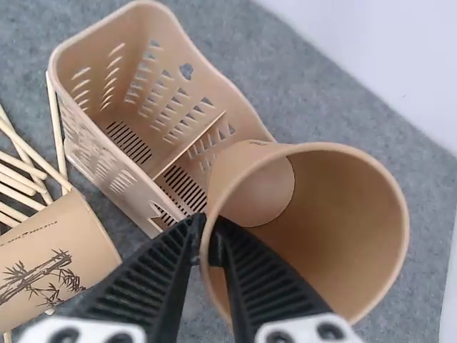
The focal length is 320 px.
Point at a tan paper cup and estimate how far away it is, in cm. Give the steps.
Position in the image: (59, 253)
Edges: (17, 226), (64, 299)
Apparent size = √((64 − 17)² + (299 − 226)²) = 87 px
Real size ≈ 5.9 cm
Distance from the camera = focal length × real size ÷ apparent size = 320 × 5.9 ÷ 87 = 21.7 cm
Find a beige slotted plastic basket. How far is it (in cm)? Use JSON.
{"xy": [150, 112], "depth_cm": 29.5}
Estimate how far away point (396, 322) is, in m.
0.416
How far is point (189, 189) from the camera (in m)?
0.328
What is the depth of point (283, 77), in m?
0.416
